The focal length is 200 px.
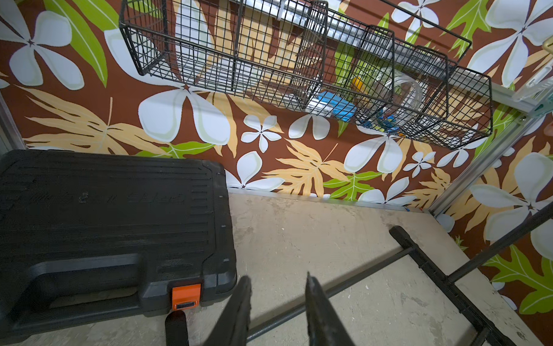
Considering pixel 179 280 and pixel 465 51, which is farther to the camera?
pixel 465 51

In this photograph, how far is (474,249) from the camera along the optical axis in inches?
25.70

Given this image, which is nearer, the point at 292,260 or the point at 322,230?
the point at 292,260

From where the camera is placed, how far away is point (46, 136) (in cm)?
41.9

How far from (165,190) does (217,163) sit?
126 mm

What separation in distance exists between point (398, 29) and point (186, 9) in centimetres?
38.4

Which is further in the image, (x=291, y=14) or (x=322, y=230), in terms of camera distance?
(x=322, y=230)

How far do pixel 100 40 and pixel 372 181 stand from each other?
0.708 metres

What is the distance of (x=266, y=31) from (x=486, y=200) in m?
0.804

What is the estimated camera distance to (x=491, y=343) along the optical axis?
0.408 meters

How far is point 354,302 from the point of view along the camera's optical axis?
0.402 m

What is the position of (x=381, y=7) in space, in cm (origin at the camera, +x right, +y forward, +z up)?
(18.9, 35.9, 27.8)

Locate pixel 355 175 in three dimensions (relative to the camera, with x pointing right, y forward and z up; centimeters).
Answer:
(24.0, 61.5, -0.8)

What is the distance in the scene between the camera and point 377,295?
427mm

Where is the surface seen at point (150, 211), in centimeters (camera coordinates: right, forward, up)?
(-20.5, 33.6, -5.9)

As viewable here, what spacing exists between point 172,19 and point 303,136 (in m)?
0.330

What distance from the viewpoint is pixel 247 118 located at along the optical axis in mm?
456

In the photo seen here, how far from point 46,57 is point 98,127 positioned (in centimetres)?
12.3

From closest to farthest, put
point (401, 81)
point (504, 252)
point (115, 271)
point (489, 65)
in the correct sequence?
point (115, 271) → point (401, 81) → point (489, 65) → point (504, 252)

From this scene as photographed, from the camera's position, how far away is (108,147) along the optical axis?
17.78 inches

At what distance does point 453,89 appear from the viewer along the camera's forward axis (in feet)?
1.576

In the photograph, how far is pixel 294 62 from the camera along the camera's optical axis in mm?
396

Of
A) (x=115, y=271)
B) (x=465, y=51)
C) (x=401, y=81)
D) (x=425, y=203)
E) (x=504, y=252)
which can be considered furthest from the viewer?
(x=425, y=203)
